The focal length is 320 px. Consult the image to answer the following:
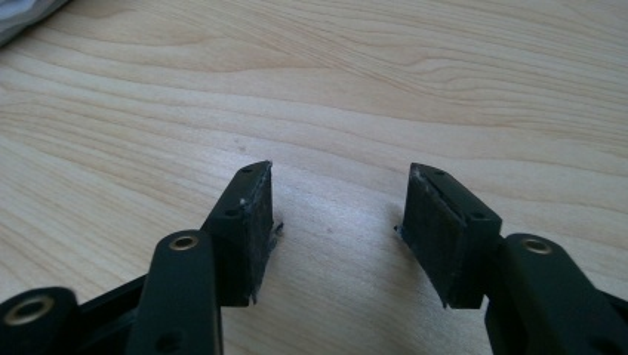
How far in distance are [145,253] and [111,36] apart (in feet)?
0.377

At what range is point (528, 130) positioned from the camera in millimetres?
127

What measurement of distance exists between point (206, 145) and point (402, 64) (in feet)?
0.303

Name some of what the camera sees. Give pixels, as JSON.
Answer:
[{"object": "cloth", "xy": [21, 14]}]

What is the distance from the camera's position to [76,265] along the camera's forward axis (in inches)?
3.93

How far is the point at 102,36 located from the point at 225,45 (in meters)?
0.061

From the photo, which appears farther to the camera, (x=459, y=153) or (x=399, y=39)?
(x=399, y=39)

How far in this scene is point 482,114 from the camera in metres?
0.131

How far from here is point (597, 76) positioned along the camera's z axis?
14.2 cm

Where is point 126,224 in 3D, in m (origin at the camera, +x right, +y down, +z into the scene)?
(-0.062, 0.016, 0.107)

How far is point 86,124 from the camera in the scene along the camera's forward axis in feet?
0.418

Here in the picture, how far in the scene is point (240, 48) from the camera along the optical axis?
150 mm

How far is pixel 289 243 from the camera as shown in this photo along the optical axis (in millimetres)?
104

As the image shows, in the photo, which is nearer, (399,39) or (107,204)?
(107,204)

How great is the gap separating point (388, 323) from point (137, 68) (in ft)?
0.476

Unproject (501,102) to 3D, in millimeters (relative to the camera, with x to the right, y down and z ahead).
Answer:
(79, -31, 134)

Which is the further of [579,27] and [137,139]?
[579,27]

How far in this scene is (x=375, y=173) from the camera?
0.117 meters
